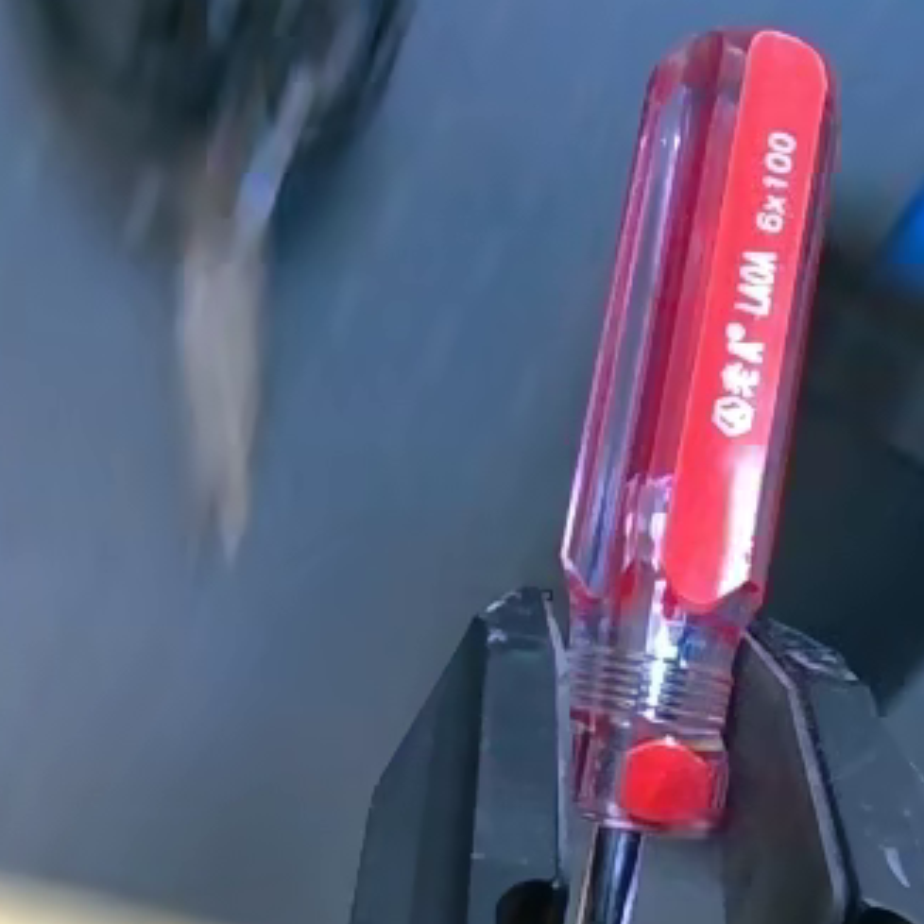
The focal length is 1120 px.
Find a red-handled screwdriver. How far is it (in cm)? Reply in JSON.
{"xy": [698, 367], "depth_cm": 11.8}
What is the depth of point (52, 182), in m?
0.235
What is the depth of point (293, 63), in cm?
20.4
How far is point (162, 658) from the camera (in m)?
0.308
